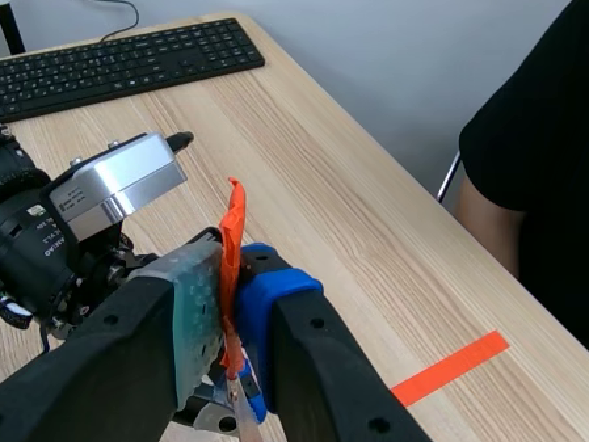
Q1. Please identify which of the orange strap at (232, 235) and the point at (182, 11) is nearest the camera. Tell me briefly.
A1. The orange strap at (232, 235), by the look of it.

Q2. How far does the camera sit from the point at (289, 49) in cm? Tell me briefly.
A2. 89.7 cm.

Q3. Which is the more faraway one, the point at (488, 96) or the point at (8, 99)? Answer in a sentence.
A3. That would be the point at (488, 96).

